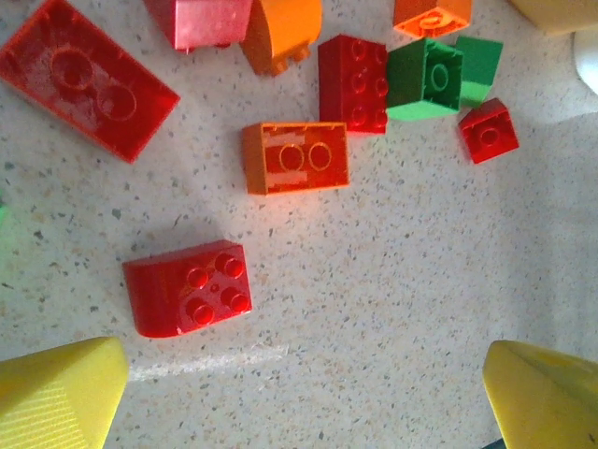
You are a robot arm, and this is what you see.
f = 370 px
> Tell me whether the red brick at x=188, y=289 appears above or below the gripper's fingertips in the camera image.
The red brick at x=188, y=289 appears above the gripper's fingertips in the camera image.
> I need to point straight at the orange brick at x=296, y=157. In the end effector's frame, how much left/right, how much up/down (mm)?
It's 4 mm left and 23 mm up.
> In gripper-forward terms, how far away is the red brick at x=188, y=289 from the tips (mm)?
51 mm forward.
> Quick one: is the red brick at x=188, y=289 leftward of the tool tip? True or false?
true
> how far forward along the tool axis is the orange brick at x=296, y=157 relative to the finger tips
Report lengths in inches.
Roughly 4 in ahead of the tips.
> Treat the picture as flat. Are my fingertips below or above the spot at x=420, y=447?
The fingertips appear above the spot at x=420, y=447 in the picture.
